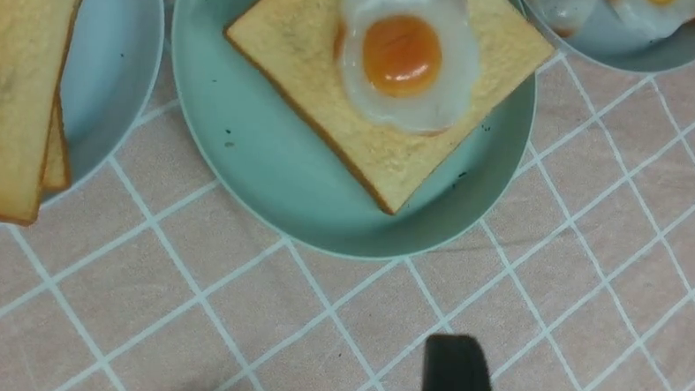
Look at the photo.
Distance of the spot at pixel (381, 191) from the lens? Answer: about 35.7 cm
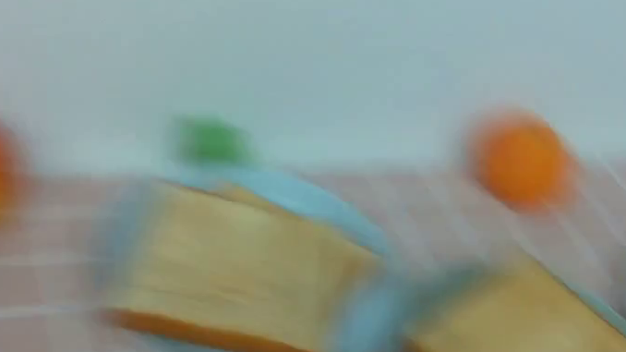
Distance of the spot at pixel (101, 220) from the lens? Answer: about 54.3 cm
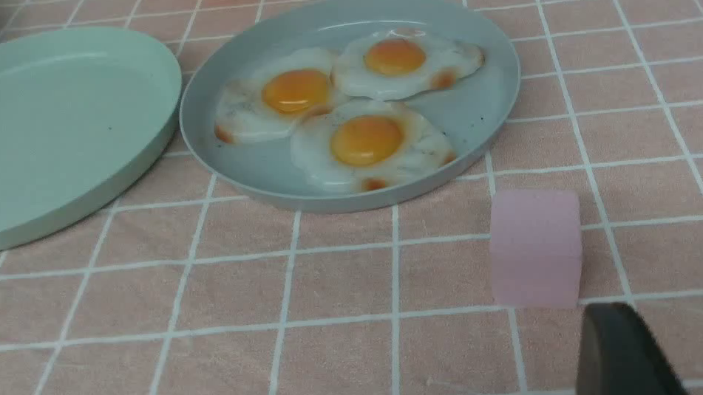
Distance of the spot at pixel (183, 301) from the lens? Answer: about 30.2 cm
